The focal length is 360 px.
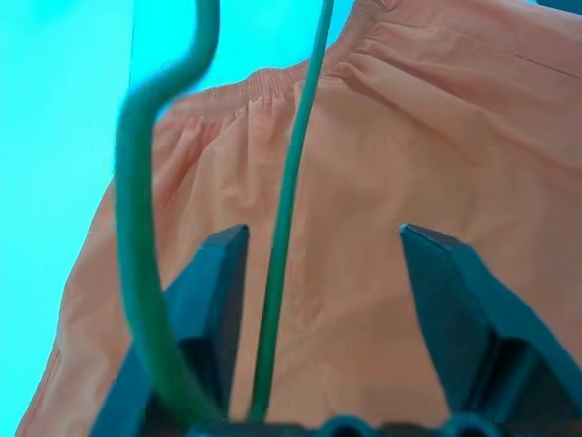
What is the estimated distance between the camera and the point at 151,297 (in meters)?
0.062

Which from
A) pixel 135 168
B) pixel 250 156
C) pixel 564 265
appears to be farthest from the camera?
pixel 250 156

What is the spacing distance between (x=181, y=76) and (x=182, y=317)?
0.044 meters

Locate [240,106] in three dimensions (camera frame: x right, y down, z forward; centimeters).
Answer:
(-4.2, -9.6, 30.3)

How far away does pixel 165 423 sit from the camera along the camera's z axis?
2.47 inches

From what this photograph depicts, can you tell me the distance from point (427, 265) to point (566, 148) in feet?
0.555

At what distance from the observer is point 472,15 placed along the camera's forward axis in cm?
22.7

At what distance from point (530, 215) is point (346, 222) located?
0.104 m

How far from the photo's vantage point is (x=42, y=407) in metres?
0.278

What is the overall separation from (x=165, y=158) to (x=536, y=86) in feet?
0.878

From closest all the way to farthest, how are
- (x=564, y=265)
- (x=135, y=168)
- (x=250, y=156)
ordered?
1. (x=135, y=168)
2. (x=564, y=265)
3. (x=250, y=156)

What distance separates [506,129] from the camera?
210 millimetres

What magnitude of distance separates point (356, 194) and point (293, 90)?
0.107m

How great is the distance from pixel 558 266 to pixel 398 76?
153 mm

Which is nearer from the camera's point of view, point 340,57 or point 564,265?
point 564,265

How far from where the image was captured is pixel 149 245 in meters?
0.061

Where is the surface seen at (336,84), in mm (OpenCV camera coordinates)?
(35, -103, 272)

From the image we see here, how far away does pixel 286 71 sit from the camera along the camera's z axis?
30.0 cm

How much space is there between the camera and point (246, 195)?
260 millimetres

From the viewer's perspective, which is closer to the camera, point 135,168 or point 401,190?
point 135,168

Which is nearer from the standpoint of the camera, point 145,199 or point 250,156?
point 145,199

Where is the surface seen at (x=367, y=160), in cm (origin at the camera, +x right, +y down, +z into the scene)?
(5.2, -4.0, 24.4)

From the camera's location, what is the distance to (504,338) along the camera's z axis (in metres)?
0.061
